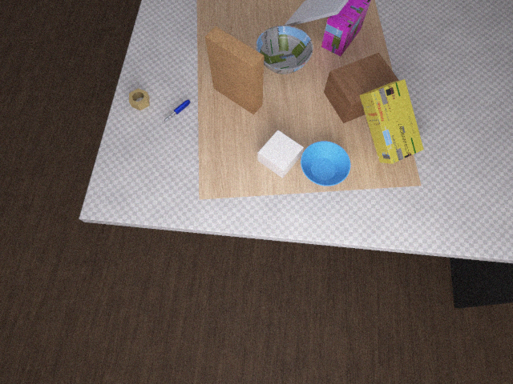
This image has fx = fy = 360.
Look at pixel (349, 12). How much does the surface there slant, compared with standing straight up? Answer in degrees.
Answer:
About 90°.
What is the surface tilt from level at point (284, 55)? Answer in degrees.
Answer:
About 1°.
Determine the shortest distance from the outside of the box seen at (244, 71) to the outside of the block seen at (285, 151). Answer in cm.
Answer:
About 7.7 centimetres.
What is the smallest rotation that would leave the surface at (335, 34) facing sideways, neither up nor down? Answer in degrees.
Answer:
About 0°.
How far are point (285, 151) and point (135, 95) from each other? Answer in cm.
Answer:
About 35.6 centimetres.
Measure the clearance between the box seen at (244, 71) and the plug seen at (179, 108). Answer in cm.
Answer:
About 6.2 centimetres.
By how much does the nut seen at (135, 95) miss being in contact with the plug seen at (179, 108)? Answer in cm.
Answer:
About 5.4 centimetres.
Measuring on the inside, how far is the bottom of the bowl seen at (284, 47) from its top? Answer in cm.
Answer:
About 4.6 centimetres.
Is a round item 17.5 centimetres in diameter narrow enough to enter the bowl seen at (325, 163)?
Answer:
Nope.
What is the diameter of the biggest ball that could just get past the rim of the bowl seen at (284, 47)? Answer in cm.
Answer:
About 11.9 centimetres.
